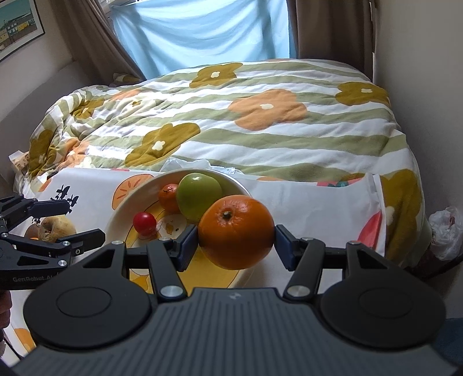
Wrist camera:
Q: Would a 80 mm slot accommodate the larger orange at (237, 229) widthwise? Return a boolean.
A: true
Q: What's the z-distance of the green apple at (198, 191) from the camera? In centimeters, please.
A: 23.4
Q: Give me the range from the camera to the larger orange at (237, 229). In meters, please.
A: 0.117
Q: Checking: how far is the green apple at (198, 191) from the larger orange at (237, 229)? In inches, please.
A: 4.9
